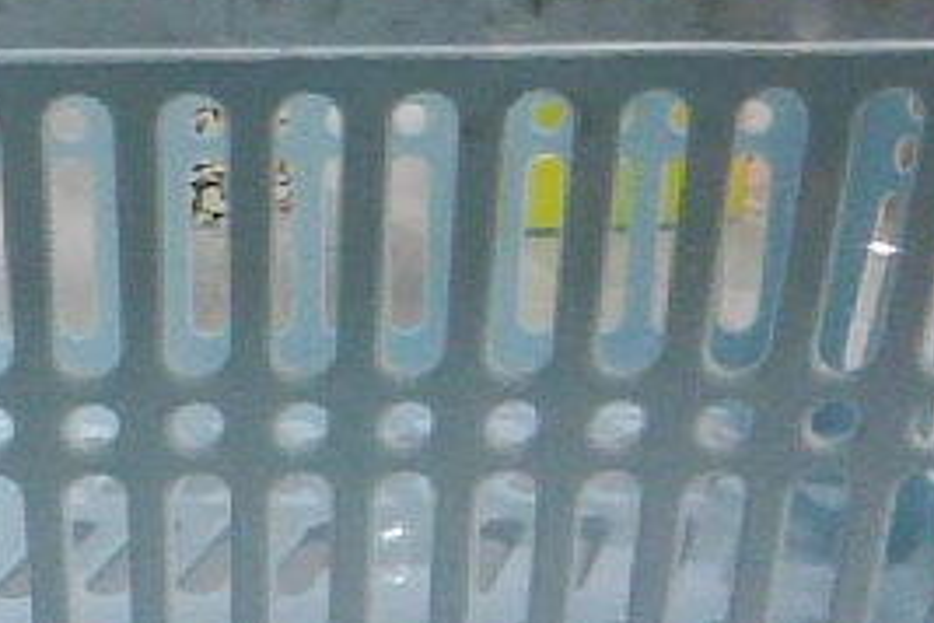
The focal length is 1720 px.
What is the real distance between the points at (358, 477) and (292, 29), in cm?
9.3
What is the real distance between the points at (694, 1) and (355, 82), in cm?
5.5
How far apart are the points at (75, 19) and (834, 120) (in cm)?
12.6
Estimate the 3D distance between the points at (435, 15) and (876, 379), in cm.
11.3
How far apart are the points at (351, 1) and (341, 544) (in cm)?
11.1
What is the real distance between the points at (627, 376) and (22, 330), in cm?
10.7
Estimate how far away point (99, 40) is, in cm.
25.7
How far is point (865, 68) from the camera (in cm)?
28.1
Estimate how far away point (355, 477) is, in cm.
31.5
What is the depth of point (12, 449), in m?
0.31
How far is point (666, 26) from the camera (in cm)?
25.7
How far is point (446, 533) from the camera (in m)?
0.32
